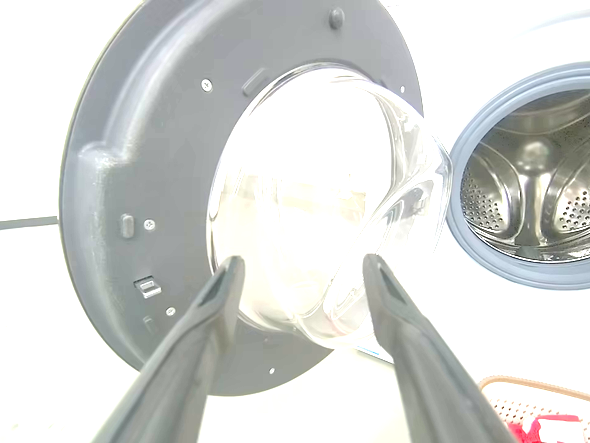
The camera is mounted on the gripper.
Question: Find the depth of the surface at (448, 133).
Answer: It's 52.7 cm away.

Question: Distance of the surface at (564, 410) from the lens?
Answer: About 50.1 cm.

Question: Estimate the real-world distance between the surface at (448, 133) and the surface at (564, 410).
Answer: About 55.4 cm apart.

